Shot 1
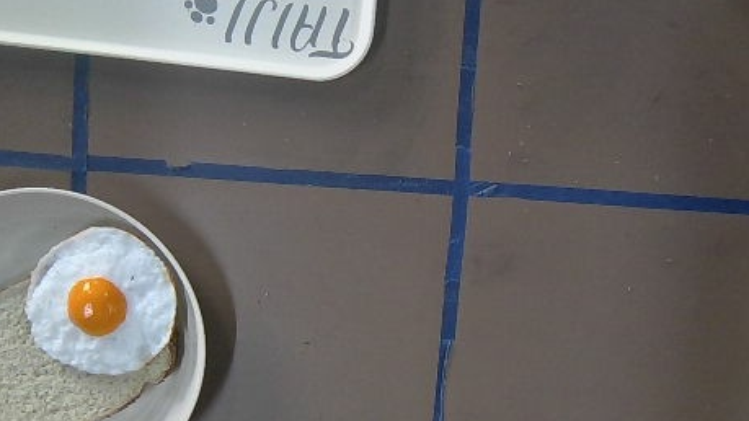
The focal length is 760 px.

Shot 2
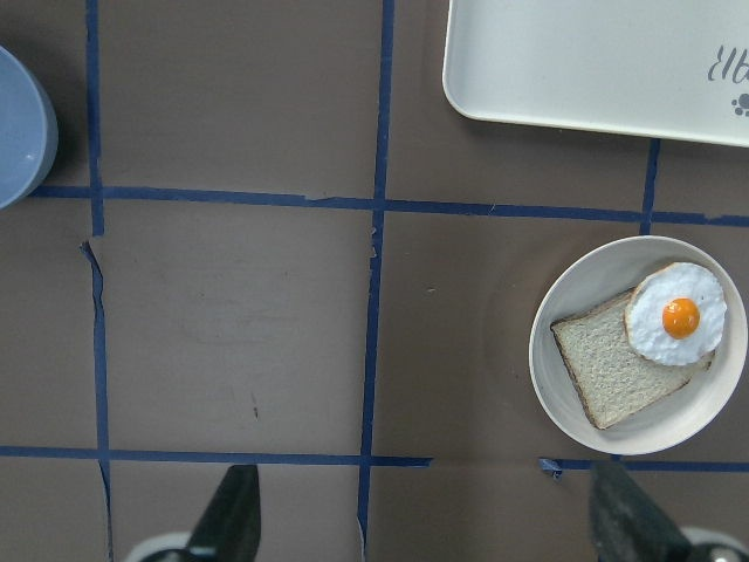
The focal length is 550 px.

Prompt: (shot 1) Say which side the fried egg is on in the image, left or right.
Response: left

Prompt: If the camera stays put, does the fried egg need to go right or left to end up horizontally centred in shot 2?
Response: left

